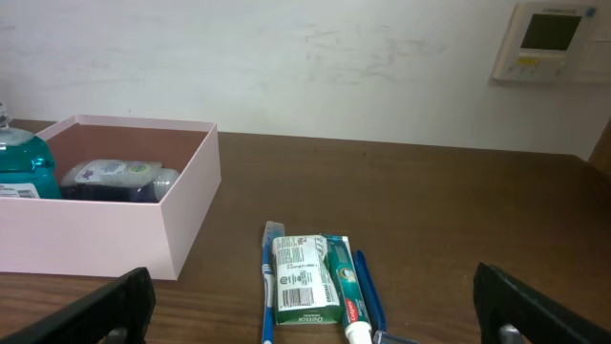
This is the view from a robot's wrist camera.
[request] If this image were a map with north pointing up, which of the wall thermostat located at x=550, y=27 or the green packet located at x=306, y=305 would lie further north?
[A] the green packet [B] the wall thermostat
[reply] [B]
[request] If the wall thermostat located at x=550, y=27 were perfectly sharp in this shot, would any blur on the green packet located at x=306, y=305 come from it being in front of the focus or behind the focus?
[A] behind the focus [B] in front of the focus
[reply] [B]
[request] To put the soap box located at x=88, y=238 at the image centre by sliding the object itself, should it move left or right?
[A] right [B] left
[reply] [A]
[request] If this photo were mirrored left-to-right, would the green packet located at x=306, y=305 then appear to the right of the wall thermostat located at x=550, y=27?
[A] yes [B] no
[reply] [A]
[request] From the camera's spot, on which side of the wall thermostat located at x=550, y=27 should I tell someone to look for the green packet located at x=306, y=305, right or left?
[A] right [B] left
[reply] [B]
